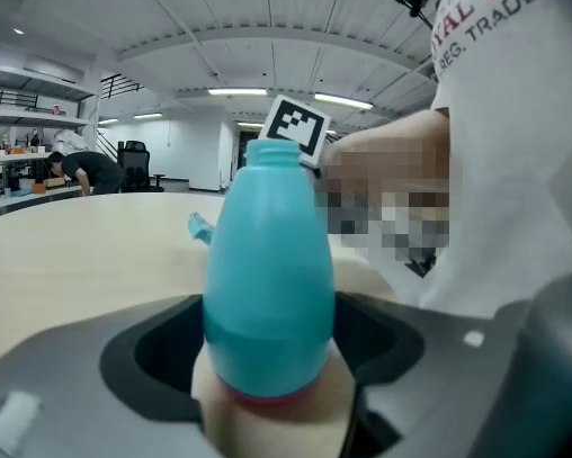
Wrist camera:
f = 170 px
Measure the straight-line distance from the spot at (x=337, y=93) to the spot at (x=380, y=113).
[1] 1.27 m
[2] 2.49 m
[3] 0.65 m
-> [1]
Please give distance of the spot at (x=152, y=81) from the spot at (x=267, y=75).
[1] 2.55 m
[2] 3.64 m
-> [1]
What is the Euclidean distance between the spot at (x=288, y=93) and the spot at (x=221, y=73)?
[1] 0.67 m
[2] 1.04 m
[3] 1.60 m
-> [3]
